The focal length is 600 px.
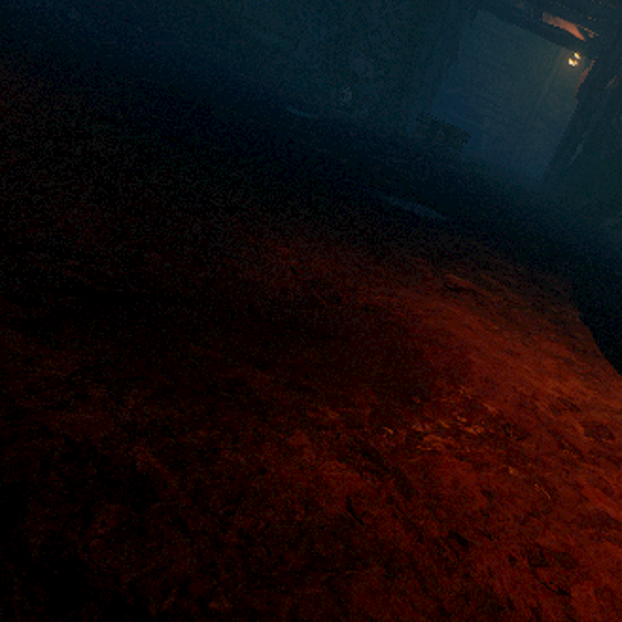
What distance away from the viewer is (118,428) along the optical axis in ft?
5.81

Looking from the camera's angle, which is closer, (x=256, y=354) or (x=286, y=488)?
(x=286, y=488)

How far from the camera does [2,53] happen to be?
260 inches

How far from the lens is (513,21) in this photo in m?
17.4

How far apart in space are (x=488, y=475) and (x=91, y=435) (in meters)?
1.36

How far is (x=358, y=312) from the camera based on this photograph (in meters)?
3.13

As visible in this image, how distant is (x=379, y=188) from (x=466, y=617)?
6.46 meters

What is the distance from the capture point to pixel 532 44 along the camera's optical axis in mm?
22140

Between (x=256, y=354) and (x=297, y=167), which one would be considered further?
(x=297, y=167)

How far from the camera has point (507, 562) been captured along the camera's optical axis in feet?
5.67

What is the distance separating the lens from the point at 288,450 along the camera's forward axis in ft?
6.25

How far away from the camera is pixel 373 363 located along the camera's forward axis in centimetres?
268

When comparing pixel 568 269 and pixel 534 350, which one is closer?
pixel 534 350

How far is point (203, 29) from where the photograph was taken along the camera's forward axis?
13683mm

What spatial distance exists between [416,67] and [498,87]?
880 cm

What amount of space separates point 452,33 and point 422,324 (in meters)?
16.7

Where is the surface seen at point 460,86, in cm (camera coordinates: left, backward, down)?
(-577, -2370, -825)

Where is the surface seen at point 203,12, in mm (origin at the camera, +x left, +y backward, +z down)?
(1961, -13517, -5726)

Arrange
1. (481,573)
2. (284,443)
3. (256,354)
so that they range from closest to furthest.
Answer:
(481,573) < (284,443) < (256,354)

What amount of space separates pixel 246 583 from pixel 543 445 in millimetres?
1669

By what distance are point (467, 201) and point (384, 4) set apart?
7494 millimetres

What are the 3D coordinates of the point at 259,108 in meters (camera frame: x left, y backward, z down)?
(0.67, -9.89, -2.93)

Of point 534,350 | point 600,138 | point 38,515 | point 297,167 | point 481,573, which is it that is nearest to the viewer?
point 38,515
